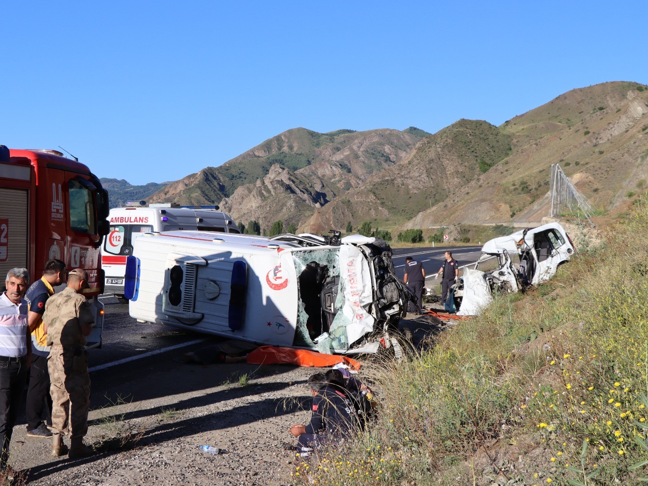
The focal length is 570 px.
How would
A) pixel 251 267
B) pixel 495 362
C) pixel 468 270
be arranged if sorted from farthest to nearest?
pixel 468 270, pixel 251 267, pixel 495 362

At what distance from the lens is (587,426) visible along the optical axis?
3.74 meters

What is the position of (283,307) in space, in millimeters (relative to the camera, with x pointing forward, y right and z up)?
(9776, -696, -1115)

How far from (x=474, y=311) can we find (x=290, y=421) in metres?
8.30

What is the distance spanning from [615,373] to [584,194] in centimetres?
5998

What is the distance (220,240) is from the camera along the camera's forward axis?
1126 centimetres

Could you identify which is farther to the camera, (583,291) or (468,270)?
(468,270)

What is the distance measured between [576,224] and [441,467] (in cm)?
1610

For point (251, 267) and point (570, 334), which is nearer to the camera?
point (570, 334)

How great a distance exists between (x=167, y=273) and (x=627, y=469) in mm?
8969

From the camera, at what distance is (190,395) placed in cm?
771

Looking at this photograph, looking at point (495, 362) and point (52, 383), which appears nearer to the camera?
point (52, 383)

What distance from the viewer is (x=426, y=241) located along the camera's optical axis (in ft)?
222

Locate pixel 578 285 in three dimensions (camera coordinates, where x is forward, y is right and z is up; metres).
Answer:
(9.36, 4.19, -0.69)

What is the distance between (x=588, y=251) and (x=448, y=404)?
29.5 ft

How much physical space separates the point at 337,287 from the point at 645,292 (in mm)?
5129

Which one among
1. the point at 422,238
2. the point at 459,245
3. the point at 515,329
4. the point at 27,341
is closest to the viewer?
the point at 27,341

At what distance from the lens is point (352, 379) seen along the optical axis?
635 cm

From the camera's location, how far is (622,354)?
412 cm

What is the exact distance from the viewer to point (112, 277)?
48.9ft

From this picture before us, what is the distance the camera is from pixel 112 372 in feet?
28.5

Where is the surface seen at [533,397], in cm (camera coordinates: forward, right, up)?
(440, 162, -119)

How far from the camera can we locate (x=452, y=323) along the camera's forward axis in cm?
1336
